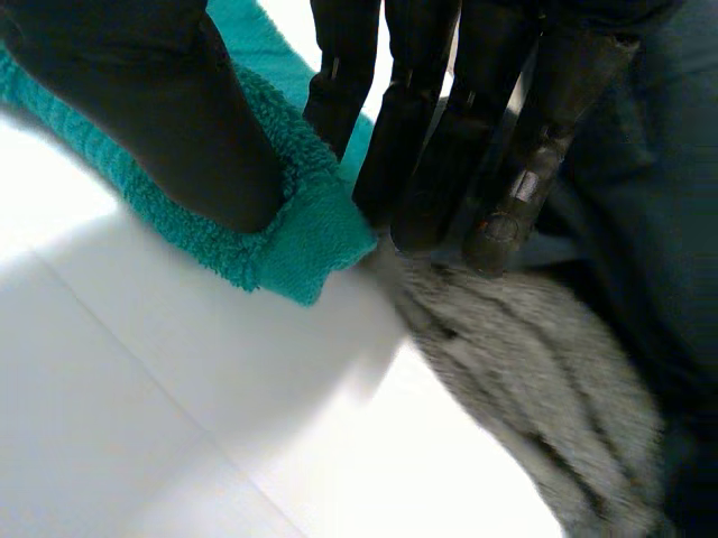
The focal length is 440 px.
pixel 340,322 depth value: 167 mm
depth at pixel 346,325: 168 mm
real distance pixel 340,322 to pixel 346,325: 3 mm
